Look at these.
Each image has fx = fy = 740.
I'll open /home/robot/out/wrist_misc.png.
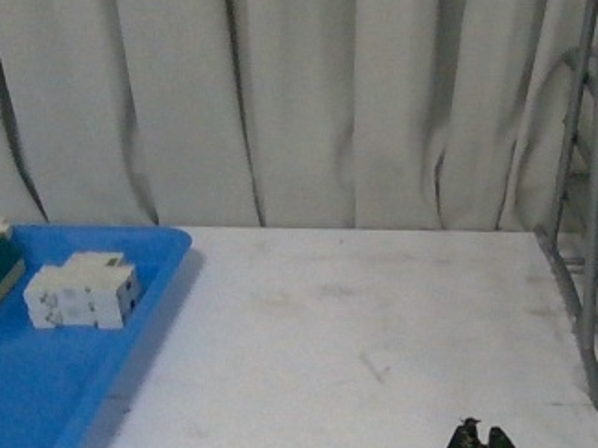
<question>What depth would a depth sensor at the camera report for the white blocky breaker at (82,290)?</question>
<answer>601 mm</answer>
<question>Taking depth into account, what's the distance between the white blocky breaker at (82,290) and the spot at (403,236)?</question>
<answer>306 mm</answer>
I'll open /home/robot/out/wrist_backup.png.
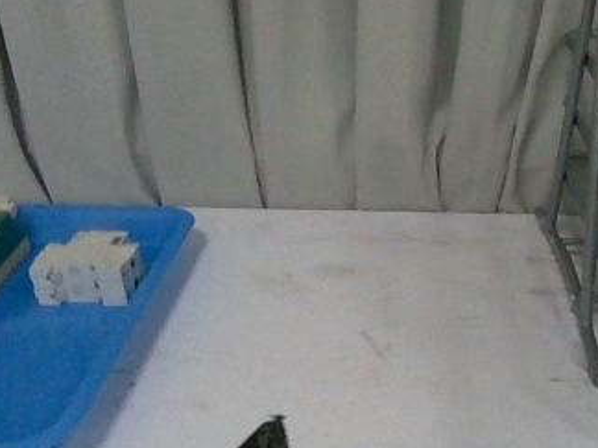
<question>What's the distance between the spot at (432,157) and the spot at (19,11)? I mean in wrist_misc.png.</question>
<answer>380 mm</answer>
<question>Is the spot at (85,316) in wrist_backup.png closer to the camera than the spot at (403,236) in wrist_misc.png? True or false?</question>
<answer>True</answer>
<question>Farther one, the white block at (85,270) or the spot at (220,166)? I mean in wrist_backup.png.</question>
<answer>The spot at (220,166)</answer>
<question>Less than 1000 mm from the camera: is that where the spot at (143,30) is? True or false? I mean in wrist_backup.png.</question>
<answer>True</answer>
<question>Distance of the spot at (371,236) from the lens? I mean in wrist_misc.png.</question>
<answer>738 mm</answer>
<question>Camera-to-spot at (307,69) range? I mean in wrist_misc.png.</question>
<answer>670 mm</answer>
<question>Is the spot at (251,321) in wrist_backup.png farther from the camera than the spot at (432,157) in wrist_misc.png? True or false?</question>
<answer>False</answer>
